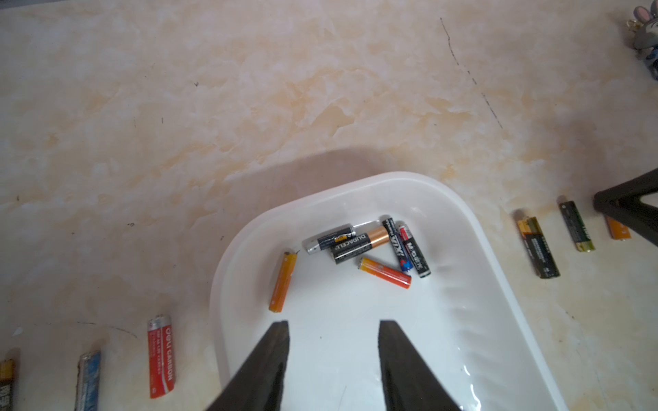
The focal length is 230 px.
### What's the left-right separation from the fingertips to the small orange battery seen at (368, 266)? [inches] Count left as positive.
-1.2

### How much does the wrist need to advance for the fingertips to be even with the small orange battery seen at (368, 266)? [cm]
8.2

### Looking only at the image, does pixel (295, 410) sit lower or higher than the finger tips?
lower

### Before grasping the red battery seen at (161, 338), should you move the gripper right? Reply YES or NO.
NO

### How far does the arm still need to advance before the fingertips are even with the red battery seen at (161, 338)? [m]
0.044

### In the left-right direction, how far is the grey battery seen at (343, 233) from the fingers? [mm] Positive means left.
-11

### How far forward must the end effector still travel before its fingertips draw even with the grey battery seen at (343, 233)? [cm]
9.8

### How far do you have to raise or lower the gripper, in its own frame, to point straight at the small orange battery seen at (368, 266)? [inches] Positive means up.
-1.5

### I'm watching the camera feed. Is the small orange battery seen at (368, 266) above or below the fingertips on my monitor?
above

